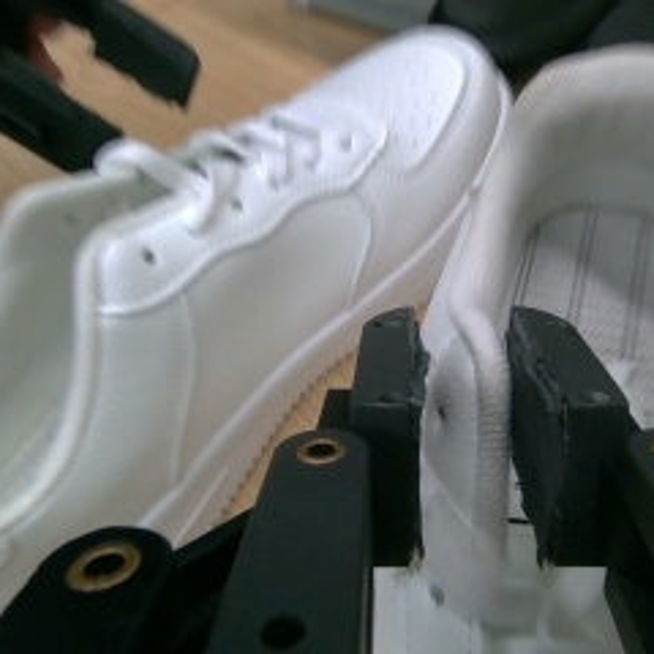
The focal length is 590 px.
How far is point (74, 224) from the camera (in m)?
0.180
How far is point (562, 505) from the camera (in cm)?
7.6
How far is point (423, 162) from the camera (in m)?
0.213
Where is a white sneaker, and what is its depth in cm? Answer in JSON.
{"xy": [189, 273], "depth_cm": 16.0}
